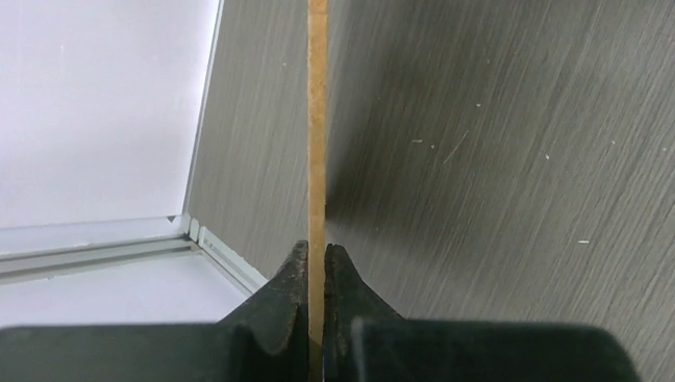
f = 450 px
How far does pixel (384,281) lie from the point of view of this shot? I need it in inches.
18.3 in
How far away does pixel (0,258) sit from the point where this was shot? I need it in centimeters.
56.1 cm
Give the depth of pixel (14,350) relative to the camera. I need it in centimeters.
3.2 cm
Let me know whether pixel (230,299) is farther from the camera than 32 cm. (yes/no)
yes
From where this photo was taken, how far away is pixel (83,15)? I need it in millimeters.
549 mm
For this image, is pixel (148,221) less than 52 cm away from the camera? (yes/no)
no
